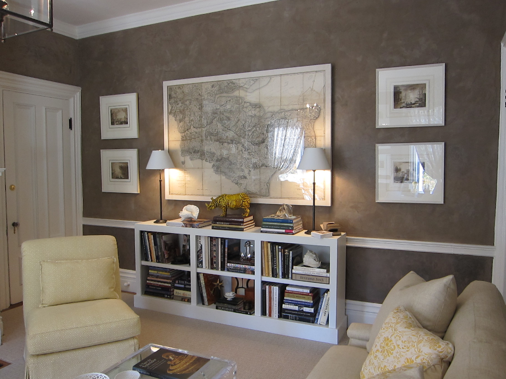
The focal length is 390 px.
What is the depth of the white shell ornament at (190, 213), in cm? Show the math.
Opposite edges: (179, 212), (199, 212)
True size ≈ 19.0 cm
Apparent size = 199 - 179 = 20 px
Distance from the camera = focal length × true size / apparent size = 390 × 19.0 / 20 = 370.5 cm
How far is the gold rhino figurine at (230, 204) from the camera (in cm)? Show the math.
Opposite edges: (205, 204), (249, 204)
True size ≈ 40.1 cm
Apparent size = 249 - 205 = 44 px
Distance from the camera = focal length × true size / apparent size = 390 × 40.1 / 44 = 355.4 cm
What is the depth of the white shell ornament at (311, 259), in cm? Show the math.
Opposite edges: (302, 261), (320, 261)
True size ≈ 14.7 cm
Apparent size = 320 - 302 = 18 px
Distance from the camera = focal length × true size / apparent size = 390 × 14.7 / 18 = 318.5 cm
